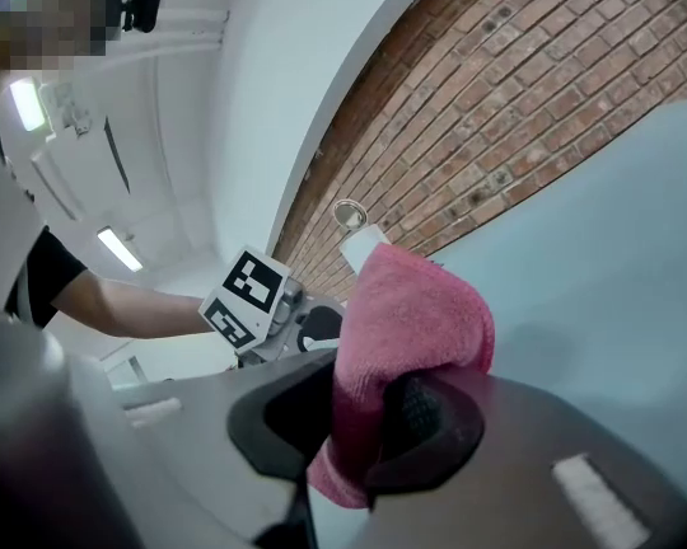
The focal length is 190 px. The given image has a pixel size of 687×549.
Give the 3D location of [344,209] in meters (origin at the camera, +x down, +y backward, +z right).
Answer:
(-0.226, -0.639, 0.000)

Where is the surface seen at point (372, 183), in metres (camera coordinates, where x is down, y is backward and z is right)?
(-0.353, -0.690, 0.108)

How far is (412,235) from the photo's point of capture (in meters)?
0.676

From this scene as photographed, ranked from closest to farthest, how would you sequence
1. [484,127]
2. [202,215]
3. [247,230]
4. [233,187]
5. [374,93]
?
[484,127]
[374,93]
[233,187]
[247,230]
[202,215]

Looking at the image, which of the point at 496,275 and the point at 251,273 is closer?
the point at 251,273

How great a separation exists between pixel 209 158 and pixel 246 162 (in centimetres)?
102.1

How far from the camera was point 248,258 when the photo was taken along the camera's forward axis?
192 mm

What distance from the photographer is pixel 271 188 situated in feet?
3.168

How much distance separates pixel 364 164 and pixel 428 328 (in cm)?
74.2

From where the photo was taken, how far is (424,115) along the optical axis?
1.423 feet

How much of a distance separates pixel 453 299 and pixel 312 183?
99.3cm

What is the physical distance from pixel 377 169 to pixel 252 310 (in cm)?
66.9

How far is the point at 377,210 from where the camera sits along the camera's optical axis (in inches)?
28.98

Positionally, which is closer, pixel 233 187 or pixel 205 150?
pixel 233 187

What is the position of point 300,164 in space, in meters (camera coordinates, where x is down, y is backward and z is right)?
(-0.492, -0.781, -0.200)

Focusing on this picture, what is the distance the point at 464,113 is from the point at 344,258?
0.828 m

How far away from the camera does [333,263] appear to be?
112.1cm

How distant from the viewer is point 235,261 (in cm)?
17.9

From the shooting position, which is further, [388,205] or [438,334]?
[388,205]

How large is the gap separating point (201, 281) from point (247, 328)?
416.9 cm

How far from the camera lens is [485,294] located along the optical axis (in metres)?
0.209

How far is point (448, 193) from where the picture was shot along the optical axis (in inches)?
20.18

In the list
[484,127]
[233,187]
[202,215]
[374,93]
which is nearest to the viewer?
[484,127]
